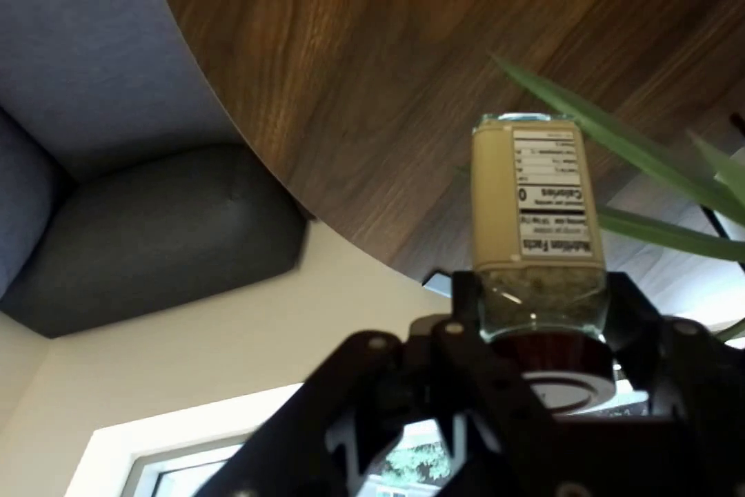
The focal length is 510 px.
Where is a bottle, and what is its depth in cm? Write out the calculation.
Position in the image: (538, 252)
Endpoints: (473, 267), (603, 258)
Span in the image = √((603 − 473)² + (267 − 258)²) = 130 px
Actual span ≈ 4.1 cm
Distance = focal length × actual span / span in the image = 510 × 4.1 / 130 = 16.1 cm
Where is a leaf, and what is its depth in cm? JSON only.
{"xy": [645, 228], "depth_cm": 28.0}
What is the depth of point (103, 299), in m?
1.17
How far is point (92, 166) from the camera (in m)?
1.14
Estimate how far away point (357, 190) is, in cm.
43.5
